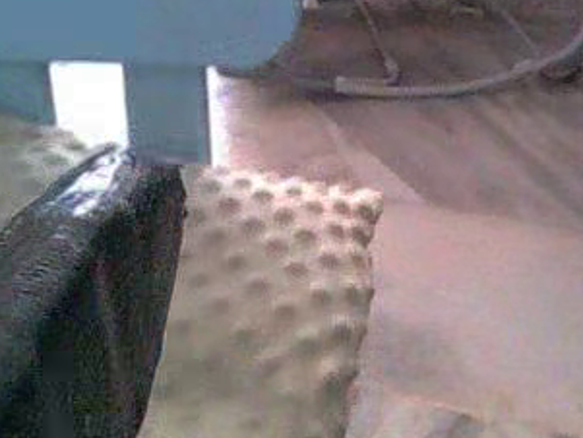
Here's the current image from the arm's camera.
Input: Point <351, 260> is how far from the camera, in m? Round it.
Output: 0.40
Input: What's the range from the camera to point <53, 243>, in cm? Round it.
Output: 8
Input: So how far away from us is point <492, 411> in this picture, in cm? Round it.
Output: 83
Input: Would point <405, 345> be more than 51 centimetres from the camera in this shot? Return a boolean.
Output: True
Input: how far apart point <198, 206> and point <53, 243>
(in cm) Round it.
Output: 35
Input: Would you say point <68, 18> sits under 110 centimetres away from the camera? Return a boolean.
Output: True
